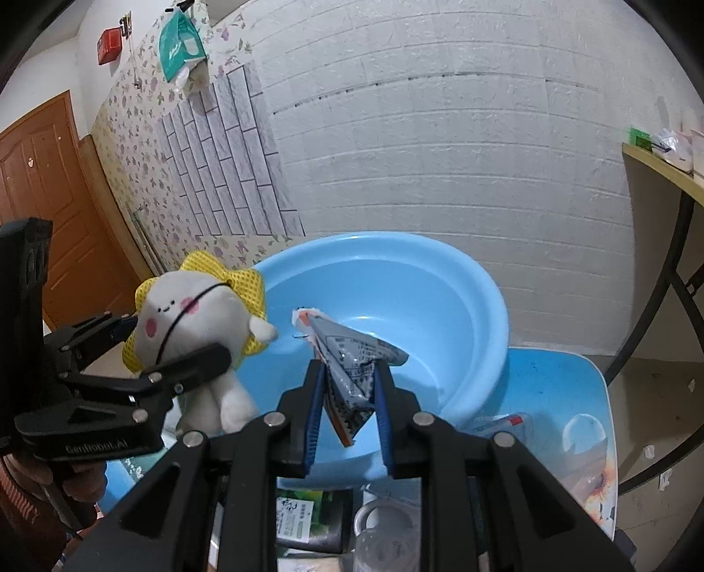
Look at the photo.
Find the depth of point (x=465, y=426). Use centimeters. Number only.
10.7
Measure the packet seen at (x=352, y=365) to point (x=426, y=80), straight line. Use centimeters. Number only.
58.9
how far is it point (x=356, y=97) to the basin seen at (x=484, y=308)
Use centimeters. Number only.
57.4
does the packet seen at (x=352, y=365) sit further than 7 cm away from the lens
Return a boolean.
true
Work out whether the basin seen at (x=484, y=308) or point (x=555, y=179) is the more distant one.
point (x=555, y=179)
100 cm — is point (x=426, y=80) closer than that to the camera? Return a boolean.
true
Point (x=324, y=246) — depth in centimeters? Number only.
29.4
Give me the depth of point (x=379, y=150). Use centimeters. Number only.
56.9
